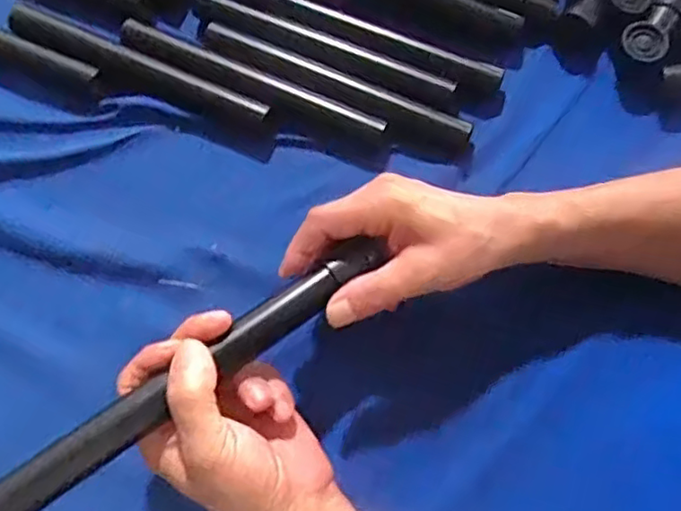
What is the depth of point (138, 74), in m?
0.477
